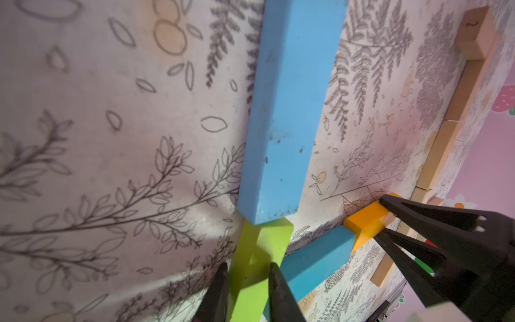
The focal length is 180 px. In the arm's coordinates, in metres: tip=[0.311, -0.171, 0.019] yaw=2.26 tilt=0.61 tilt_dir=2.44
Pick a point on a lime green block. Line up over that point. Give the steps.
Lime green block: pixel (261, 242)
Going straight down, the gripper lands at: (250, 269)
Offset right in the image: about 0.002 m
Offset up in the image: about 0.022 m
Image right, in the arm's axes = (cos(yaw), sin(yaw)) = (cos(2.26), sin(2.26)) = (-0.636, 0.772)
Image up, in the arm's axes = (-sin(yaw), cos(yaw)) = (-0.772, -0.636)
Move = offset right * image right + offset up * image up = 0.002 * (-0.636, 0.772) + 0.022 * (-0.772, -0.636) = (-0.018, -0.012) m
New position = tip + move = (0.311, -0.171) + (-0.018, -0.012) = (0.293, -0.183) m
Distance to move = sqrt((-0.018)^2 + (-0.012)^2) = 0.022 m
Lined up to begin with (within 0.02 m)? 0.022 >= 0.02, so no
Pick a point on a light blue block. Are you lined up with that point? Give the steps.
Light blue block: pixel (290, 111)
Going straight down, the gripper lands at: (250, 269)
Offset right in the image: about 0.012 m
Offset up in the image: about 0.076 m
Image right, in the arm's axes = (cos(yaw), sin(yaw)) = (cos(2.26), sin(2.26)) = (-0.636, 0.772)
Image up, in the arm's axes = (-sin(yaw), cos(yaw)) = (-0.772, -0.636)
Move = offset right * image right + offset up * image up = 0.012 * (-0.636, 0.772) + 0.076 * (-0.772, -0.636) = (-0.066, -0.039) m
New position = tip + move = (0.311, -0.171) + (-0.066, -0.039) = (0.245, -0.210) m
Distance to move = sqrt((-0.066)^2 + (-0.039)^2) = 0.077 m
Lined up (within 0.02 m)? 0.077 >= 0.02, so no
